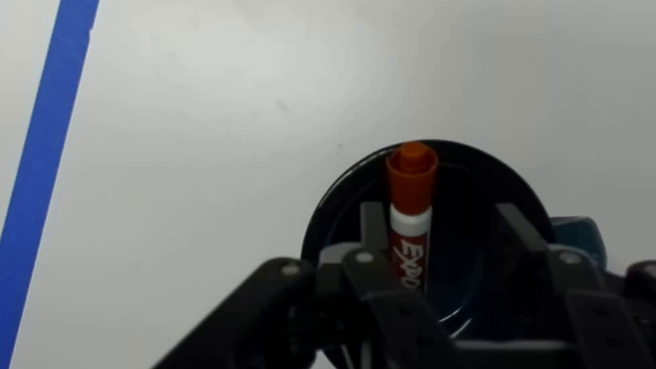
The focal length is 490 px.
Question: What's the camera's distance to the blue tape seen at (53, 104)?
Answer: 30.0 centimeters.

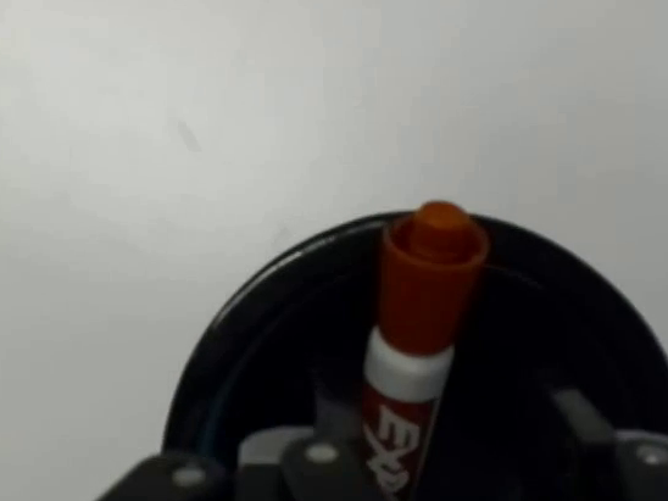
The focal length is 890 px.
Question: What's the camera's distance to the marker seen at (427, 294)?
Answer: 15.9 centimeters.

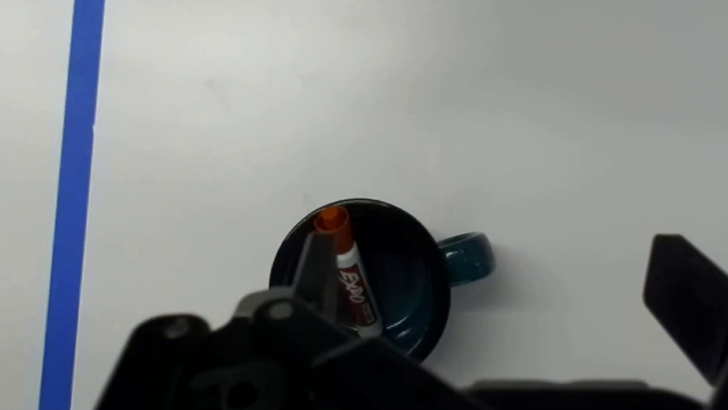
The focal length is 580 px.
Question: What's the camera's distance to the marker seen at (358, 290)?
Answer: 34.4 centimeters.

